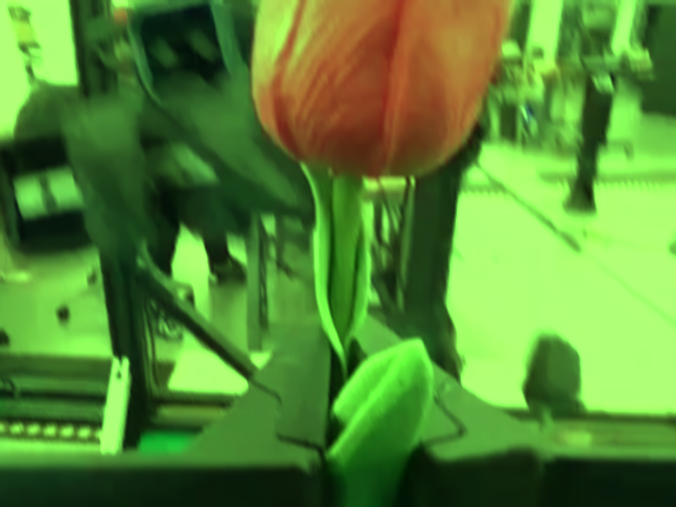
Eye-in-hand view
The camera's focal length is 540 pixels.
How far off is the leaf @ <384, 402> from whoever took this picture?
6.7 centimeters

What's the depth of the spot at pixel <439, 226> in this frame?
59.0 centimeters

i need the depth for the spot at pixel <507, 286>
339.2 centimeters

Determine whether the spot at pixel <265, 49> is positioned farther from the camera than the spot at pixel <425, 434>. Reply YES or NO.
YES

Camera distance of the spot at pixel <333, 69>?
8.0 centimeters

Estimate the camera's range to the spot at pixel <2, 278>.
311.2 centimeters

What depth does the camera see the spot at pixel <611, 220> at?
455.4 centimeters

